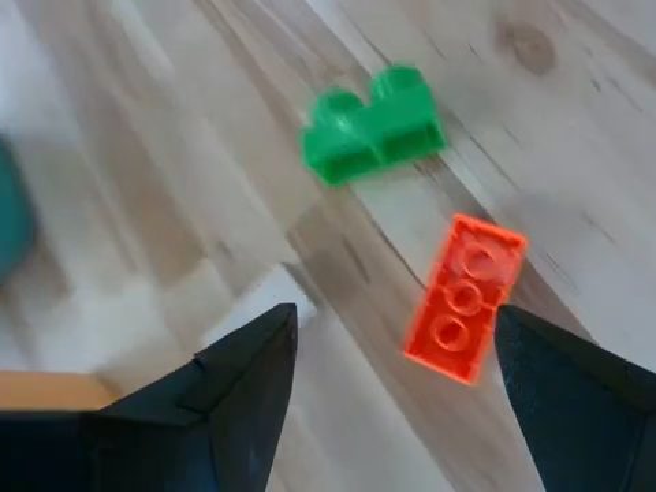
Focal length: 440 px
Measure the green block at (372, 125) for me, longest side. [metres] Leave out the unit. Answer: 0.064
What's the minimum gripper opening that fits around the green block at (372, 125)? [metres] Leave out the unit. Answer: 0.038
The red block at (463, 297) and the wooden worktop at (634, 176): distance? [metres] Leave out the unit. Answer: 0.090
